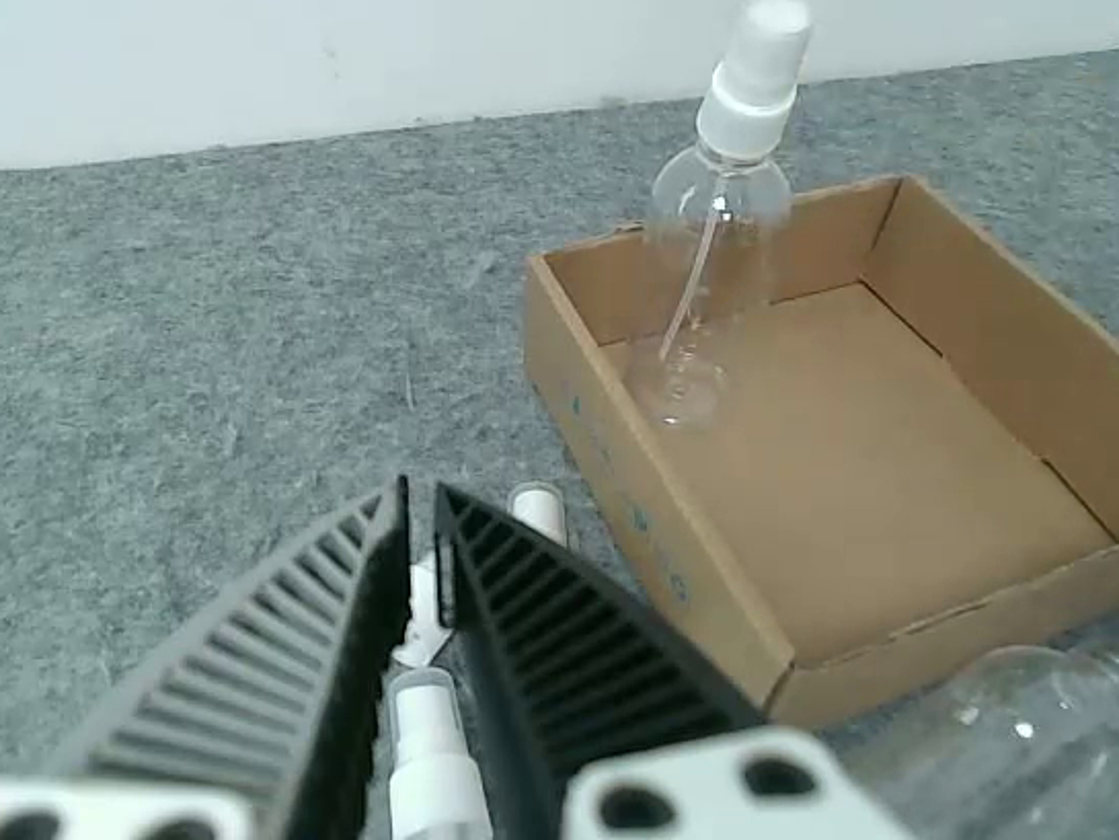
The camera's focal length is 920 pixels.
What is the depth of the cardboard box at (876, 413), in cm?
27.4
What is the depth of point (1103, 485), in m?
0.285
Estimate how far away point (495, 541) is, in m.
0.115
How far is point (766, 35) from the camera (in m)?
0.214
